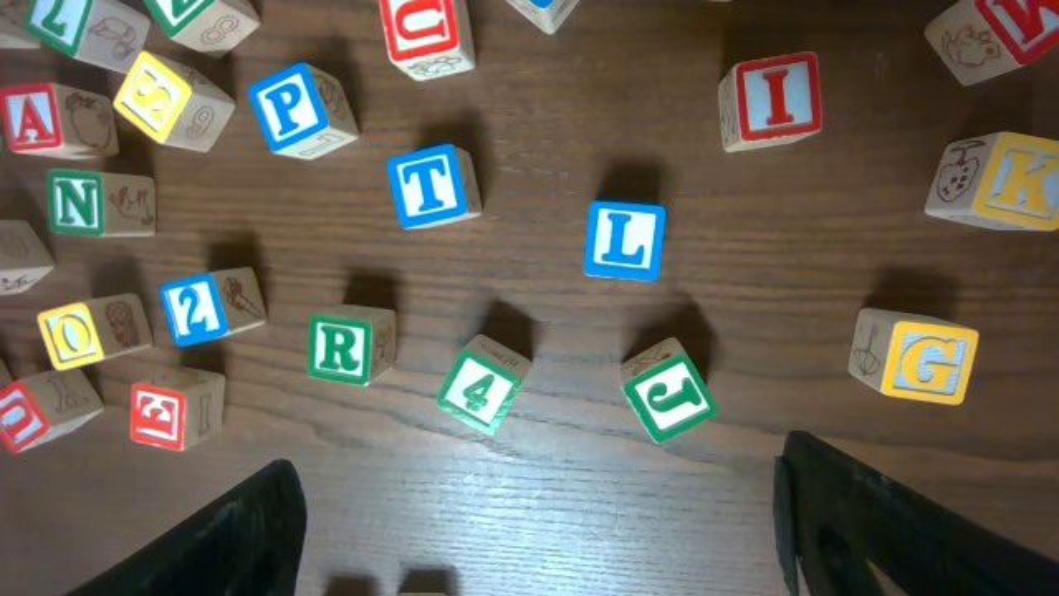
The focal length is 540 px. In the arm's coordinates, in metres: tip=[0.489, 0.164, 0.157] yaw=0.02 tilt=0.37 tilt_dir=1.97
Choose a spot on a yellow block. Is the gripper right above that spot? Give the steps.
Yellow block: pixel (68, 328)
Spot straight below the gripper: (574, 341)
Error right in the picture ~ -0.244 m
Error up in the picture ~ 0.003 m
Picture right, in the arm's axes = (cos(yaw), sin(yaw)) = (cos(0.02), sin(0.02)) = (1.000, 0.020)
Picture up, in the arm's axes = (-sin(yaw), cos(yaw)) = (-0.020, 1.000)
Move = error right * picture right + error up * picture up = -0.244 * (1.000, 0.020) + 0.003 * (-0.020, 1.000) = (-0.244, -0.002) m
Target = tip + move = (0.489, 0.164) + (-0.244, -0.002) = (0.245, 0.162) m
Distance to move = sqrt((-0.244)**2 + (-0.002)**2) = 0.244 m
Lined up (within 0.02 m)? 0.244 >= 0.02, so no
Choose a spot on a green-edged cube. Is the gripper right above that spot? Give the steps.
Green-edged cube: pixel (667, 394)
Spot straight below the gripper: (574, 341)
Error right in the picture ~ 0.040 m
Error up in the picture ~ -0.017 m
Picture right, in the arm's axes = (cos(yaw), sin(yaw)) = (cos(0.02), sin(0.02)) = (1.000, 0.020)
Picture up, in the arm's axes = (-sin(yaw), cos(yaw)) = (-0.020, 1.000)
Move = error right * picture right + error up * picture up = 0.040 * (1.000, 0.020) + (-0.017) * (-0.020, 1.000) = (0.040, -0.016) m
Target = tip + move = (0.489, 0.164) + (0.040, -0.016) = (0.529, 0.148) m
Distance to move = sqrt(0.040**2 + (-0.016)**2) = 0.043 m
Lined up (within 0.02 m)? 0.043 >= 0.02, so no
